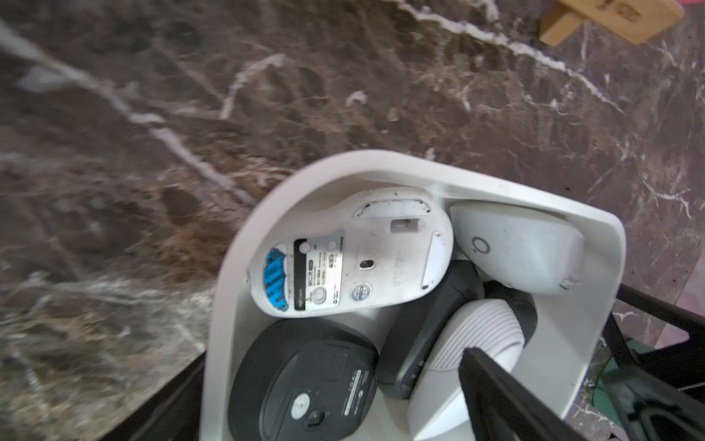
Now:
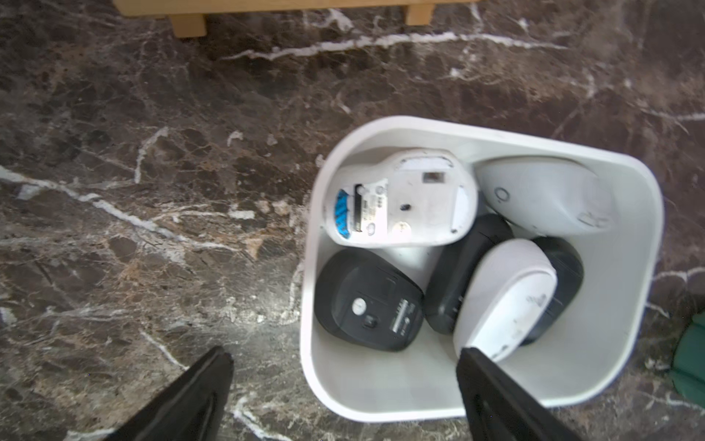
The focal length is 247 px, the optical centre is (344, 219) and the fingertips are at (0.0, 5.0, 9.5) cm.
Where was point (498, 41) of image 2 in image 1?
[588, 86]
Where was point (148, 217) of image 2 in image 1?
[226, 170]
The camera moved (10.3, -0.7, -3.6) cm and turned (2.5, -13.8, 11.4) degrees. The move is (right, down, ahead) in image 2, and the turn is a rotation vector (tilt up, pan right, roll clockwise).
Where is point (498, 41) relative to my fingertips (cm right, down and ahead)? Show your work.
Same point in image 1: (588, 86)
Lens distortion: small
Corrected for the turn = (588, 86) rotated by (-2.5, 13.8, -11.4) degrees = (687, -6)
Parallax in x = 687 − 498 = 189 px
Pixels from centre = 687 − 344 = 343 px
Depth = (focal length × move right − pixels from centre × move ahead) / parallax = (247 × 10.3 − 343 × (-3.6)) / 189 = (2544.1 − (-1234.8)) / 189 = 3778.9 / 189 = 20.0 cm
Right of the camera ≈ 12.5 cm
Down from the camera ≈ -13.6 cm
From the fingertips = (right, down, depth) − fingertips = (12.5, -13.6, 20.0) − (0.0, 5.0, 9.5) = (12.5, -18.6, 10.5) cm
If I closed now, would that point be between the fingertips? no
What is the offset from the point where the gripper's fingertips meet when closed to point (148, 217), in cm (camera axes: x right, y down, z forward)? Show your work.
Same point in image 1: (226, 170)
Lens distortion: small
Corrected for the turn = (226, 170) rotated by (-2.5, 13.8, -11.4) degrees = (287, 201)
Parallax in x = 287 − 148 = 139 px
Pixels from centre = 287 − 344 = -57 px
Depth = (focal length × move right − pixels from centre × move ahead) / parallax = (247 × 10.3 − (-57) × (-3.6)) / 139 = (2544.1 − 205.2) / 139 = 2338.9 / 139 = 16.8 cm
Right of the camera = (x − centre x) × depth / focal length = (148 − 344) × 16.8 / 247 = -13.3 cm
Down from the camera = (y − centre y) × depth / focal length = (217 − 219) × 16.8 / 247 = -0.1 cm
From the fingertips = (right, down, depth) − fingertips = (-13.3, -0.1, 16.8) − (0.0, 5.0, 9.5) = (-13.3, -5.1, 7.3) cm
If I closed now, would that point be between the fingertips? no
